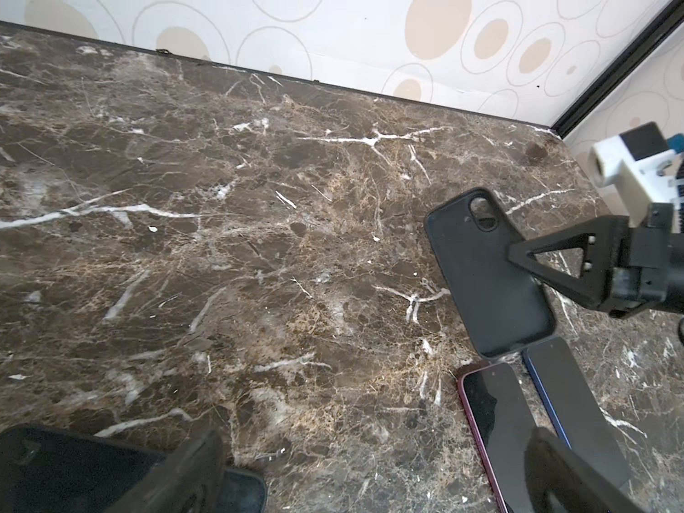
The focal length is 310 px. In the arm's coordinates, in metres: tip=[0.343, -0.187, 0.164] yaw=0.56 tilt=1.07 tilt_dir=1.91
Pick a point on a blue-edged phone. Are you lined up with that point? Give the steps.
Blue-edged phone: at (567, 392)
Where the gripper would land if lowered vertically: (286, 466)
Offset right in the picture ≈ 0.291 m
Offset up in the picture ≈ 0.064 m
Picture right, in the arm's axes = (cos(yaw), sin(yaw)) = (cos(0.56), sin(0.56)) = (0.847, 0.531)
Picture up, in the arm's axes = (-sin(yaw), cos(yaw)) = (-0.531, 0.847)
Move = offset right × picture right + offset up × picture up = 0.291 × (0.847, 0.531) + 0.064 × (-0.531, 0.847) = (0.212, 0.209) m
Target = tip + move = (0.343, -0.187) + (0.212, 0.209) = (0.555, 0.022) m
Distance to move = √(0.212² + 0.209²) = 0.298 m
Lined up (within 0.02 m)? 0.298 ≥ 0.02, so no
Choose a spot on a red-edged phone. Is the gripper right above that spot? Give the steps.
Red-edged phone: at (492, 415)
Where the gripper would land if lowered vertically: (286, 466)
Offset right in the picture ≈ 0.182 m
Offset up in the picture ≈ 0.038 m
Picture right, in the arm's axes = (cos(yaw), sin(yaw)) = (cos(0.56), sin(0.56)) = (0.847, 0.531)
Picture up, in the arm's axes = (-sin(yaw), cos(yaw)) = (-0.531, 0.847)
Move = offset right × picture right + offset up × picture up = 0.182 × (0.847, 0.531) + 0.038 × (-0.531, 0.847) = (0.134, 0.129) m
Target = tip + move = (0.343, -0.187) + (0.134, 0.129) = (0.477, -0.058) m
Distance to move = √(0.134² + 0.129²) = 0.186 m
Lined up (within 0.02 m)? 0.186 ≥ 0.02, so no
